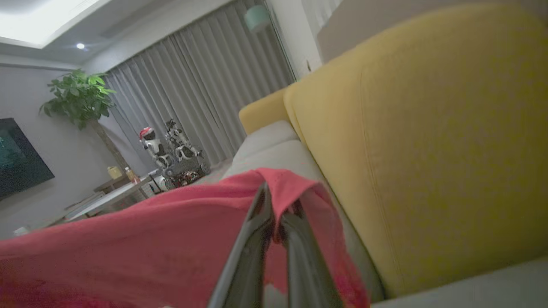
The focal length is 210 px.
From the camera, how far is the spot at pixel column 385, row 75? Its depth is about 26.8 cm.
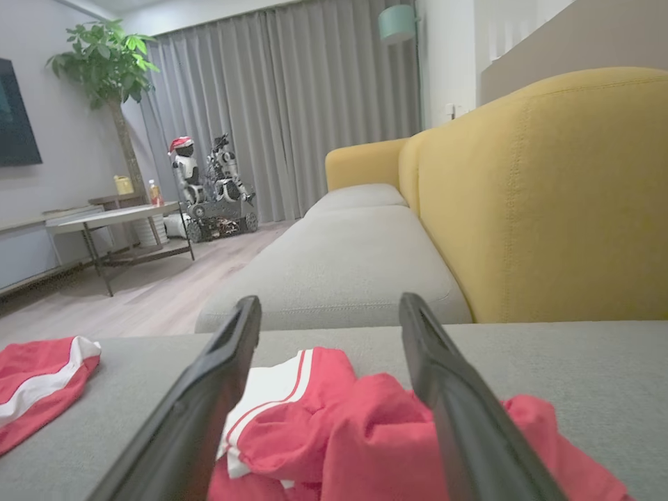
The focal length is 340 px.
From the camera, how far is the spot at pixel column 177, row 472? Its depth is about 5.6 cm.
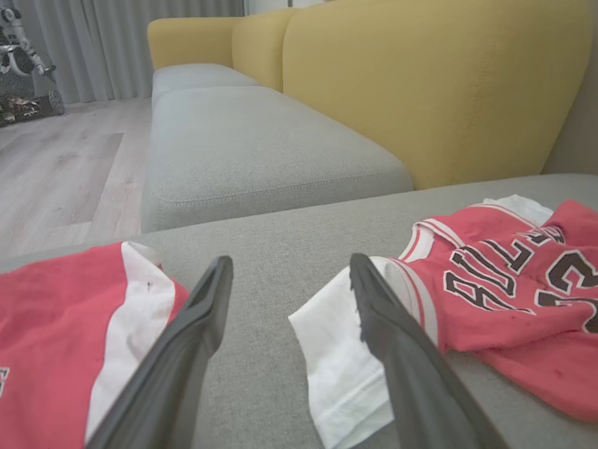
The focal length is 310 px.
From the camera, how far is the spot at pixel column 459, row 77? Its depth is about 58.4 cm.
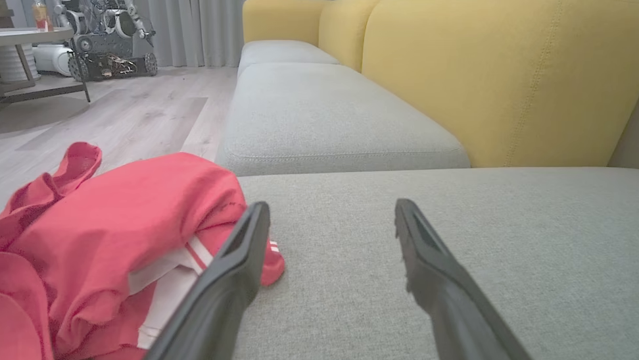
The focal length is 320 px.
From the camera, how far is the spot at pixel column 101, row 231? Its depth is about 20.0 cm.
